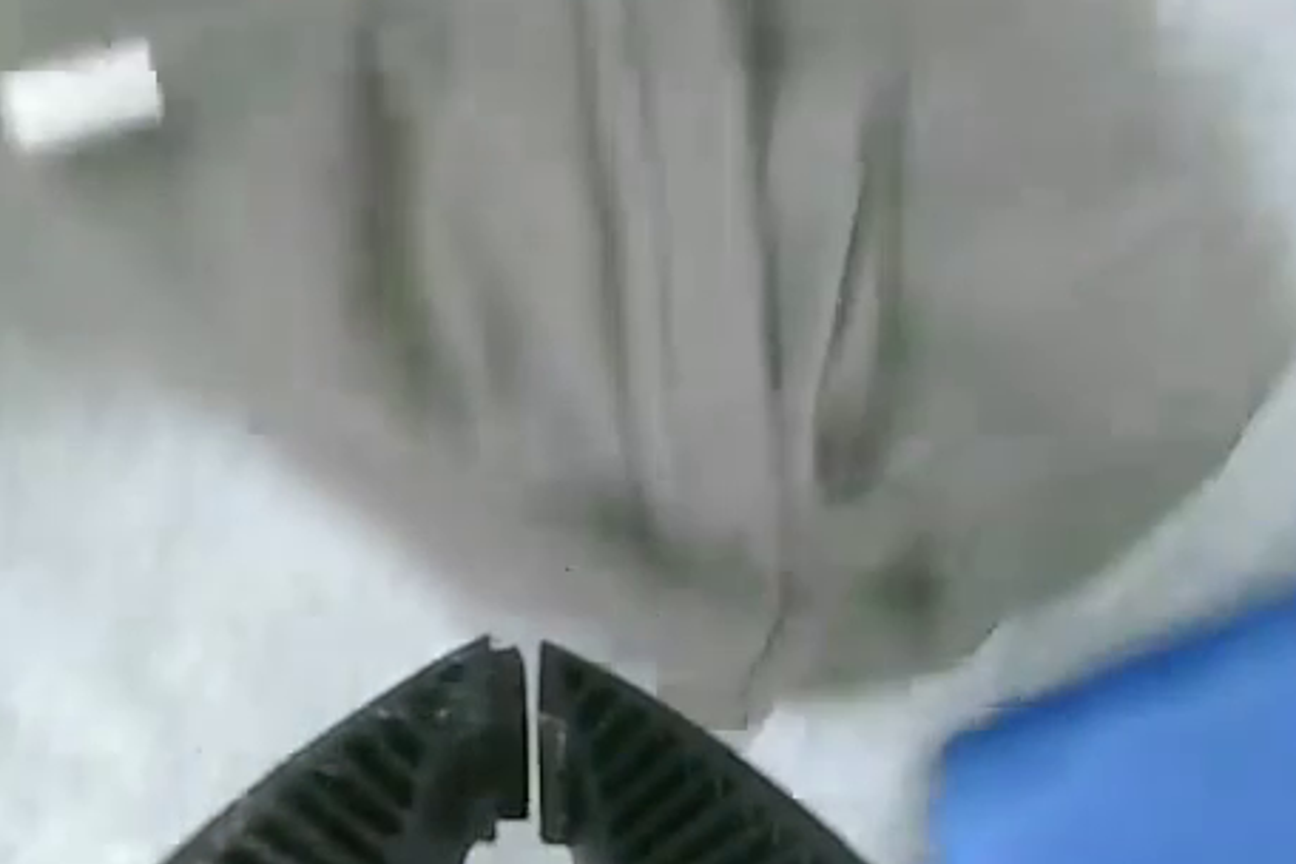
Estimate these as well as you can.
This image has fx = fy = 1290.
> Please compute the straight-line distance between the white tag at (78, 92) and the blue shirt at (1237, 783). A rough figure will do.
197 millimetres.
